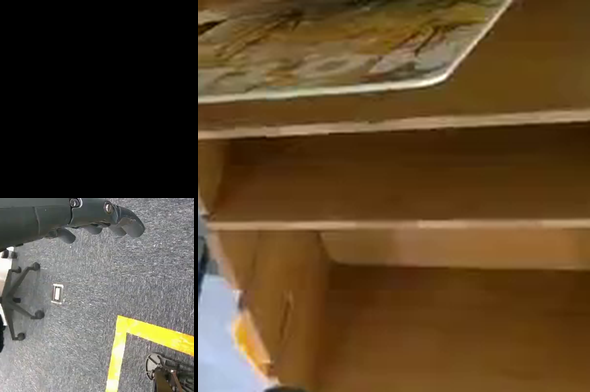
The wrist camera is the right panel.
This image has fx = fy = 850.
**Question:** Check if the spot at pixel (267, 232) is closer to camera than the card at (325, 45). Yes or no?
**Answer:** no

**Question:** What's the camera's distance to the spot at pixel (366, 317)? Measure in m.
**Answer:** around 0.248 m

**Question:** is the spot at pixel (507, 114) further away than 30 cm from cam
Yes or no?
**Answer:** no

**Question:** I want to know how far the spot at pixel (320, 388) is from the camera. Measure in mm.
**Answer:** around 240 mm

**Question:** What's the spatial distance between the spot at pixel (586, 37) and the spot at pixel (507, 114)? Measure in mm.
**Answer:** around 20 mm

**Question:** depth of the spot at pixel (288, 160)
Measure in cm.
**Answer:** around 19.4 cm

